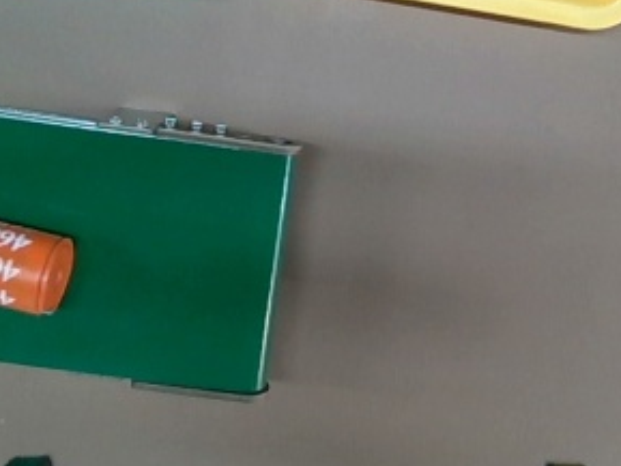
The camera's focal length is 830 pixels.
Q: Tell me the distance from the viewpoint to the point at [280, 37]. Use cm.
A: Maybe 52.2 cm.
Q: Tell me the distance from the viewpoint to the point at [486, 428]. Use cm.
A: Maybe 59.5 cm.
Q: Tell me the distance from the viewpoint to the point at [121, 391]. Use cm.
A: Maybe 59.5 cm.
